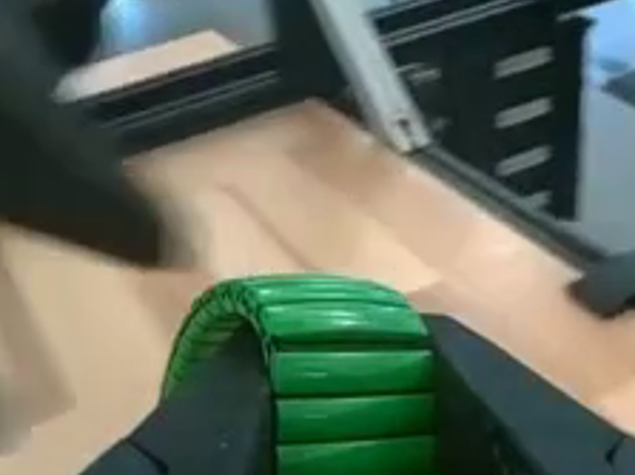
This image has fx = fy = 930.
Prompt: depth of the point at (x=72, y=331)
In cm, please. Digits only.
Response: 44.2

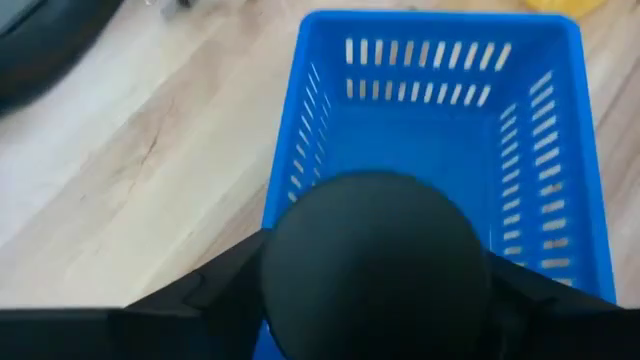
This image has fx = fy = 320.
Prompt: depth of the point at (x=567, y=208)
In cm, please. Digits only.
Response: 11.6

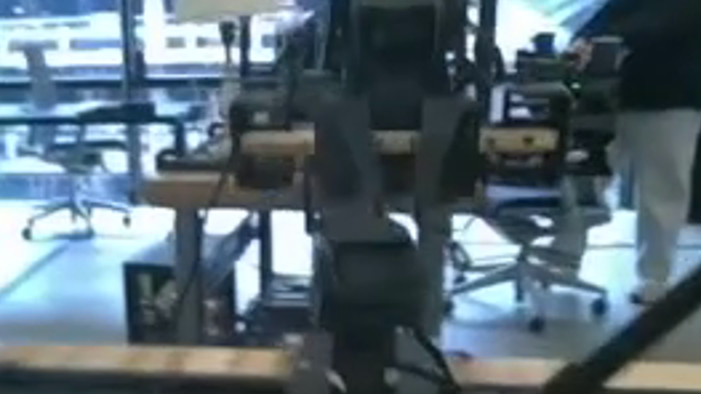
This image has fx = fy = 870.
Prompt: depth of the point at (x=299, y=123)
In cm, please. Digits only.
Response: 53.0

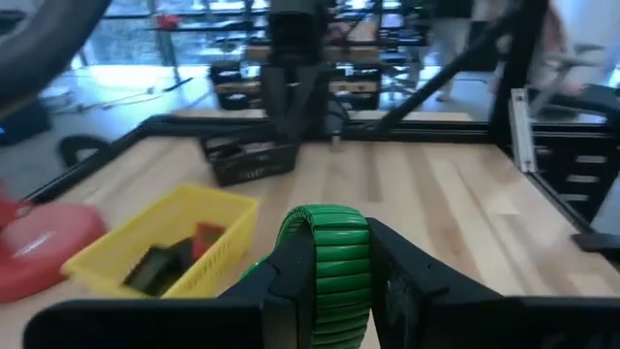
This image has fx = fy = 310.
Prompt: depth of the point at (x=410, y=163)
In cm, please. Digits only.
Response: 54.5

